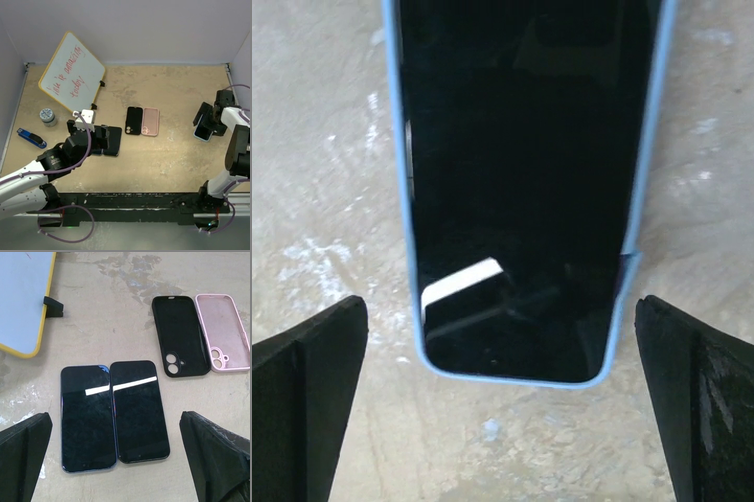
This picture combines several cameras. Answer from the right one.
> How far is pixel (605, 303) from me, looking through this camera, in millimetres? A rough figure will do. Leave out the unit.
155
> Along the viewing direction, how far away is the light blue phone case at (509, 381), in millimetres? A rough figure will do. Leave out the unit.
178
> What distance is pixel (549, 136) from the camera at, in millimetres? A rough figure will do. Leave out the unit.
130
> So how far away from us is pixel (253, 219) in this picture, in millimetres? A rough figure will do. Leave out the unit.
171
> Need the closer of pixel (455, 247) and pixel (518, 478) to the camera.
pixel (455, 247)
